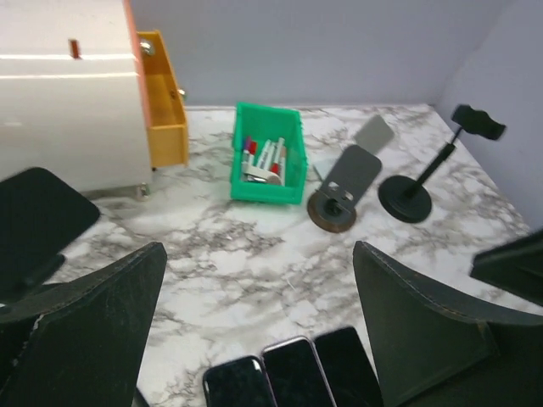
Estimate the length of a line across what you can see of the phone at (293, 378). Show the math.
Real span ≈ 6.9 cm
Endpoints: (271, 387), (321, 369)
Span in the image = √((321 − 271)² + (387 − 369)²) = 53 px
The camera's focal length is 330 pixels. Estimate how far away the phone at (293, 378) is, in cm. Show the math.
Depth = focal length × real span ÷ span in the image = 330 × 6.9 ÷ 53 = 43.0 cm
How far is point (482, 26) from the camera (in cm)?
75.1
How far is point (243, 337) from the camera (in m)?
0.445
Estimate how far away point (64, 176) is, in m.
0.401
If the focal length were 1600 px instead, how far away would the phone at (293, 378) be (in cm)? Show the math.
Depth = focal length × real span ÷ span in the image = 1600 × 6.9 ÷ 53 = 208.3 cm
